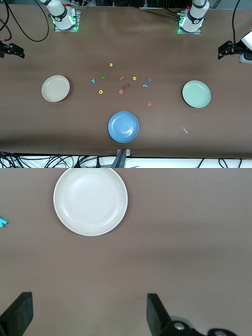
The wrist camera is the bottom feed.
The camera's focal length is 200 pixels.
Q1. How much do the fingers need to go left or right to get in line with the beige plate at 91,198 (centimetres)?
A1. 2.2 cm left

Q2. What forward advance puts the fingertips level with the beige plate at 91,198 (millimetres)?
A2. 390 mm

